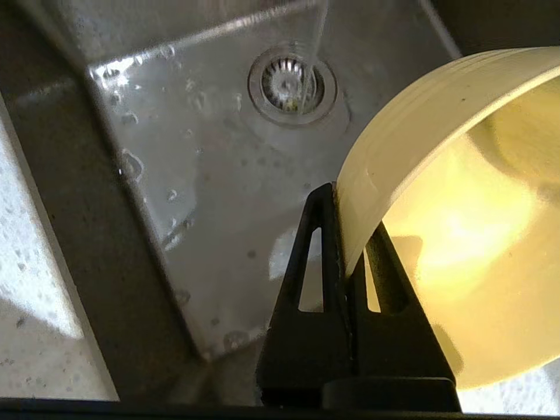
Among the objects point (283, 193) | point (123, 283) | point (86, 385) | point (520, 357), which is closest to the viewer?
point (520, 357)

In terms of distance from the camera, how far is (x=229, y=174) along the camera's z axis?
0.483 meters

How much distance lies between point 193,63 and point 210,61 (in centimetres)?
2.3

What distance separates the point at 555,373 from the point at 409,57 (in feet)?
1.457

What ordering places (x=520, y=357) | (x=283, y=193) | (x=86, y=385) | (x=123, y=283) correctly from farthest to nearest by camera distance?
(x=283, y=193) → (x=123, y=283) → (x=86, y=385) → (x=520, y=357)

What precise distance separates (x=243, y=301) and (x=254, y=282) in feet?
0.084

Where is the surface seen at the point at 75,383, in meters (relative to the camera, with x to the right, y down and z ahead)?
(-0.116, 0.099, 0.219)

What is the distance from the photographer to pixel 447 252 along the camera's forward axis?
0.546 ft

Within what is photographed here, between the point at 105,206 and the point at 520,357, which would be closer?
the point at 520,357

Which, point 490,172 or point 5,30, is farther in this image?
point 5,30

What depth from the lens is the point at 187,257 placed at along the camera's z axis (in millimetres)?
455

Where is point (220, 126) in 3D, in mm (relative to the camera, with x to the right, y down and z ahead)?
(-76, -107, 496)

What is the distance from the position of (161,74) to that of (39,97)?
19.9cm

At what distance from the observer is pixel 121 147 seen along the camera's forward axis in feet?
1.581

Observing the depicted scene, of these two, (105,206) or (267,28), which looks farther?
(267,28)

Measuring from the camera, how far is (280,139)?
0.498m

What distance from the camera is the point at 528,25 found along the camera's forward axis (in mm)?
423

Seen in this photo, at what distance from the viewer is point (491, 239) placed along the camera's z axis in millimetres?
163

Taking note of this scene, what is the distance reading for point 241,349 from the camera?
0.428m

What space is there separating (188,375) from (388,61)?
1.552 feet

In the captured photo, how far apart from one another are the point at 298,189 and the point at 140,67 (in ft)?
0.859

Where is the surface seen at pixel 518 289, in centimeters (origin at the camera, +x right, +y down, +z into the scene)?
(10.0, 3.3, 15.4)

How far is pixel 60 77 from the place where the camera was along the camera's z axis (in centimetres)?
42.1
